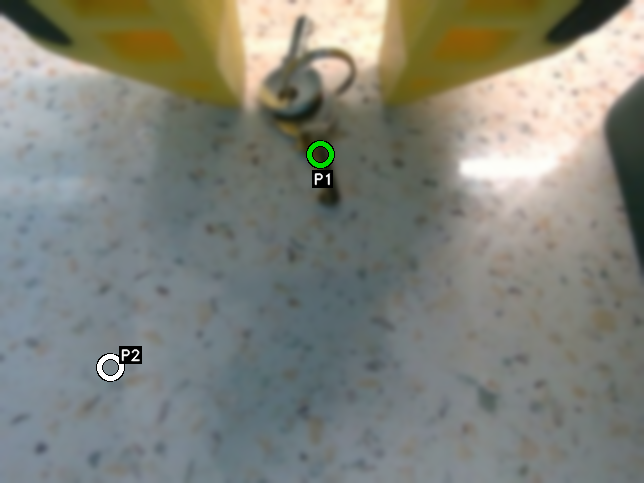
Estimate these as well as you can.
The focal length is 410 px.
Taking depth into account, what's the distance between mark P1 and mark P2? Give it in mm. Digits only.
55
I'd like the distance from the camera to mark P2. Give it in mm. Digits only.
70
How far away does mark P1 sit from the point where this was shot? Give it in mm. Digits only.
84
